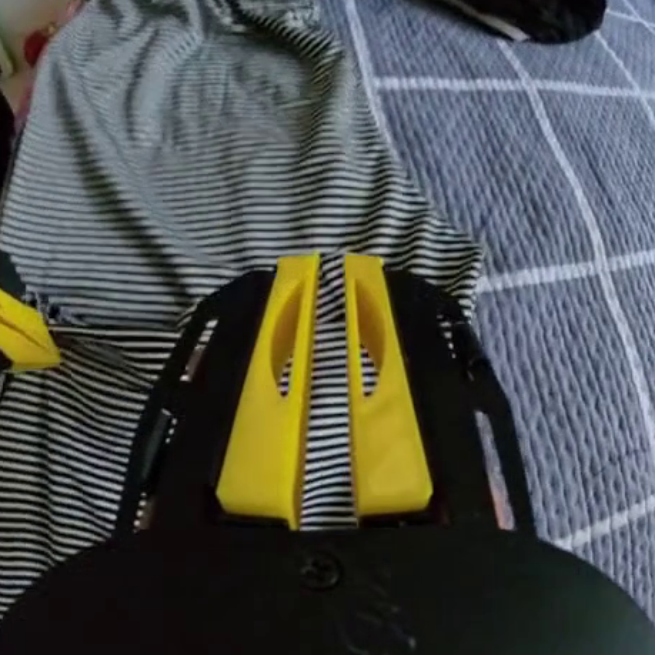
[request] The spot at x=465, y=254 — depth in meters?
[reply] Approximately 0.217m
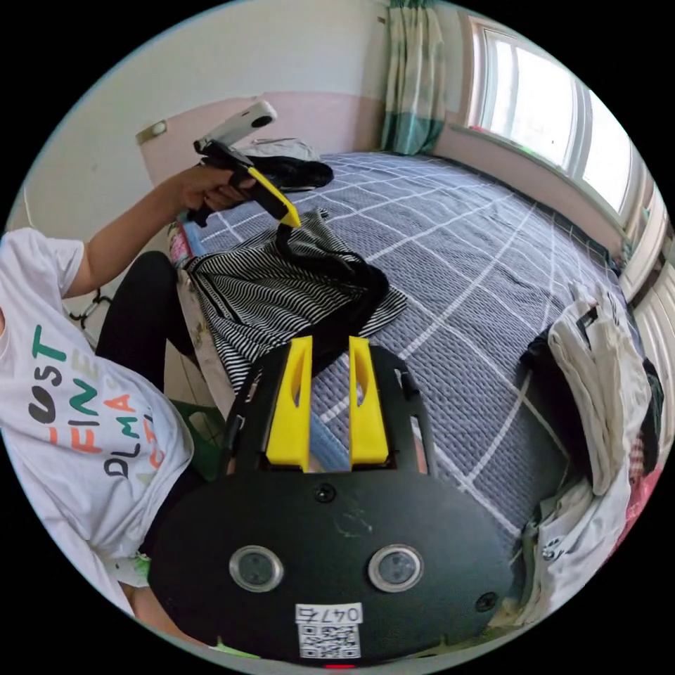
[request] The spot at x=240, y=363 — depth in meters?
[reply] Approximately 0.222m
